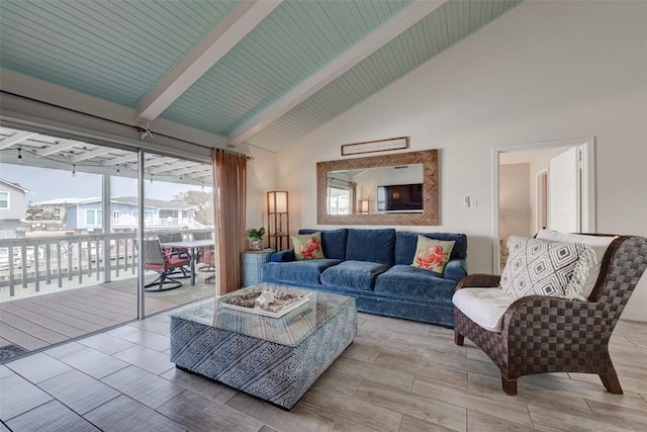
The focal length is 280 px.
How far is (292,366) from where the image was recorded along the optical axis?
5.16ft

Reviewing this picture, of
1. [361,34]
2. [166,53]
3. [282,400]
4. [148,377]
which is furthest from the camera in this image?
[361,34]

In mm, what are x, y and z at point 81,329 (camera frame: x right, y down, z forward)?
(-2359, 1103, 2686)

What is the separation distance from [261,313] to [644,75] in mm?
4286

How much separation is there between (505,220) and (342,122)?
4179mm

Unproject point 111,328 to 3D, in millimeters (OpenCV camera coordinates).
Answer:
(-2096, 1111, 2729)

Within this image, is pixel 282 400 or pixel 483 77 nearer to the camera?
pixel 282 400

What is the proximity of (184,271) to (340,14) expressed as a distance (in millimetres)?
4328

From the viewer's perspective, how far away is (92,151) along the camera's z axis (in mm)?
2867

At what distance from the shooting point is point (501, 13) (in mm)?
3270

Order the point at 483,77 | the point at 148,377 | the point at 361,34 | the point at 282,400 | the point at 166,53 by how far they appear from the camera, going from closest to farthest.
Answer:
the point at 282,400 < the point at 148,377 < the point at 166,53 < the point at 361,34 < the point at 483,77

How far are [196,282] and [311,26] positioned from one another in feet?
12.7

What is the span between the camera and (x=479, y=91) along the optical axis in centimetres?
340

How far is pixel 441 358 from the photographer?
6.93ft

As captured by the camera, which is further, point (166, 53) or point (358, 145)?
point (358, 145)

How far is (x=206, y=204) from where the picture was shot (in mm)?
4035

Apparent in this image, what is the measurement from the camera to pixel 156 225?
3.51 meters

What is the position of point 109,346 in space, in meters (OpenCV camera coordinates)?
(-1.83, 1.11, 2.36)

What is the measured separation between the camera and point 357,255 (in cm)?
381

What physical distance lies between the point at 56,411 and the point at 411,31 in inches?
172

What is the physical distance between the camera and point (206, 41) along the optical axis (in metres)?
2.31

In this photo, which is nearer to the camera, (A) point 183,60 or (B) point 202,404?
(B) point 202,404

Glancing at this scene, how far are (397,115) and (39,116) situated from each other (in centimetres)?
375
